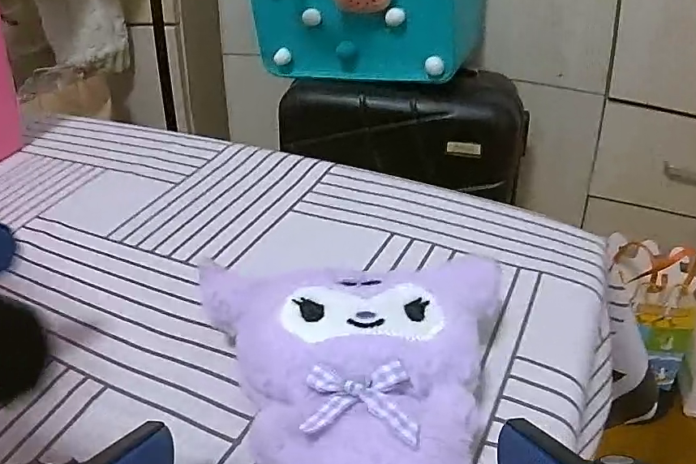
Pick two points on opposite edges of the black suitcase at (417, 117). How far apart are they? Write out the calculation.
Actual size ≈ 34.0 cm
Endpoints: (288, 88), (525, 143)
Size in the image = √((525 − 288)² + (143 − 88)²) = 243 px
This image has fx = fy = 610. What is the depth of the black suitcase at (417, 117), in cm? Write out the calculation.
Depth = focal length × actual size / size in the image = 610 × 34.0 / 243 = 85.3 cm
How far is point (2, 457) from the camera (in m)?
0.169
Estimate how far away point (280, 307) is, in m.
0.178
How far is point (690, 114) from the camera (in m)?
0.831
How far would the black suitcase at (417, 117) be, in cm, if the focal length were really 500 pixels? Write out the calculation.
Depth = focal length × actual size / size in the image = 500 × 34.0 / 243 = 70.0 cm
